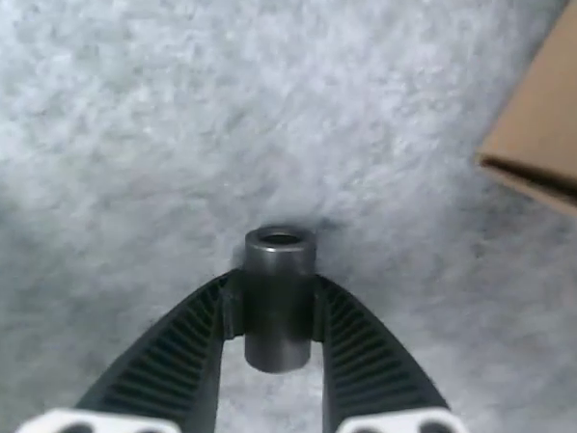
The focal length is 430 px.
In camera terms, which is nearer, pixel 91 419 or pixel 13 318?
pixel 91 419

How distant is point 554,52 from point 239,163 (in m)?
0.082

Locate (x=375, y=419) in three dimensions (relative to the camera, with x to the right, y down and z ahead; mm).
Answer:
(15, 35, 76)

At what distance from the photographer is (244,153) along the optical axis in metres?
0.116

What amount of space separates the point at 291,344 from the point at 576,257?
0.085 meters

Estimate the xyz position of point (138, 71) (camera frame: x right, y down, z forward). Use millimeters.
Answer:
(-38, -36, 110)

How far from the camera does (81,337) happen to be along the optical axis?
0.434ft

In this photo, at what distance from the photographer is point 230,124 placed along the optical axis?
0.114m

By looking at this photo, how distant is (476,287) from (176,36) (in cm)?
10.6

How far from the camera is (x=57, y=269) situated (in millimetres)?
126

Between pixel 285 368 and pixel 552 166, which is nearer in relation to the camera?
pixel 552 166

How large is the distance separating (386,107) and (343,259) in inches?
1.71

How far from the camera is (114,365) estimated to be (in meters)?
0.088

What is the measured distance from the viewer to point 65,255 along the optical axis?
0.410ft

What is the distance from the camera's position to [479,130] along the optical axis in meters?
0.113

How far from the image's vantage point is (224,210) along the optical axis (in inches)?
4.74

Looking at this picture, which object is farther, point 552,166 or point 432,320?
point 432,320

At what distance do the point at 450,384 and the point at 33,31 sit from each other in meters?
0.152

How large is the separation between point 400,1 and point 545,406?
0.423 feet

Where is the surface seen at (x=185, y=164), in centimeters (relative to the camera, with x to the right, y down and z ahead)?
(-2.7, -1.4, 11.7)

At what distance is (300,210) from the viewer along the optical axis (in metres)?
0.120

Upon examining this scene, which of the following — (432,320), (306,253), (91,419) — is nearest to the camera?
(91,419)

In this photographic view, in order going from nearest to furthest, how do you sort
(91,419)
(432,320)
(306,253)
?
1. (91,419)
2. (306,253)
3. (432,320)
